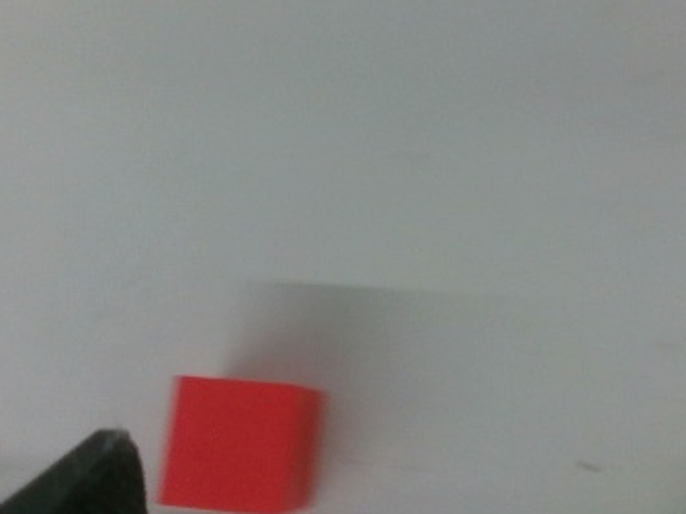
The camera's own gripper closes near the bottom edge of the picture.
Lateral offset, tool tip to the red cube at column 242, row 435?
Probably 0.058 metres to the left.
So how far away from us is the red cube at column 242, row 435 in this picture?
0.355 metres or so.
